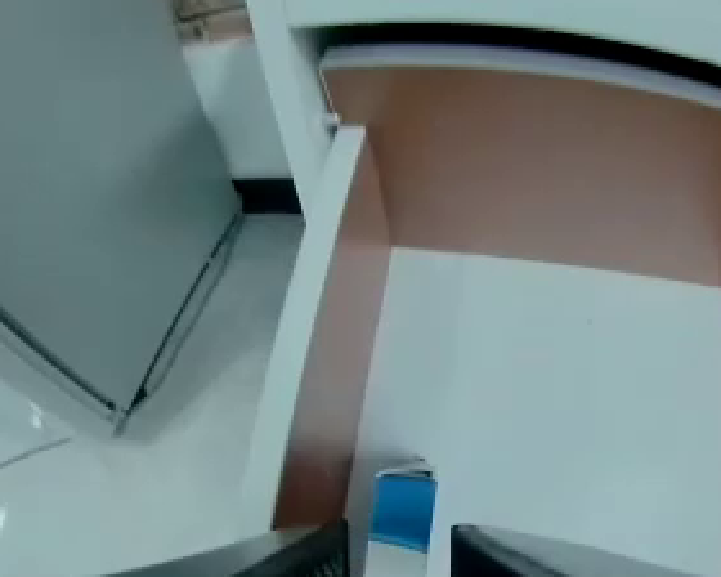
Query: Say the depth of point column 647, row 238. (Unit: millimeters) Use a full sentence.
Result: The range from the camera to point column 647, row 238 is 180 millimeters.
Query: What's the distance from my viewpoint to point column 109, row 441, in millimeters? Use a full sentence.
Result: Point column 109, row 441 has a depth from the camera of 548 millimeters.
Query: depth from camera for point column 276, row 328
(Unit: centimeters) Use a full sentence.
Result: Point column 276, row 328 is at a depth of 68.8 centimeters.
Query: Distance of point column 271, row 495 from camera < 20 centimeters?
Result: yes
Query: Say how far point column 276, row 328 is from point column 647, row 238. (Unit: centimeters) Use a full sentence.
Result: The direct distance between point column 276, row 328 and point column 647, row 238 works out to 60.2 centimeters.
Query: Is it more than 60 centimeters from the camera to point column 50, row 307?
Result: no
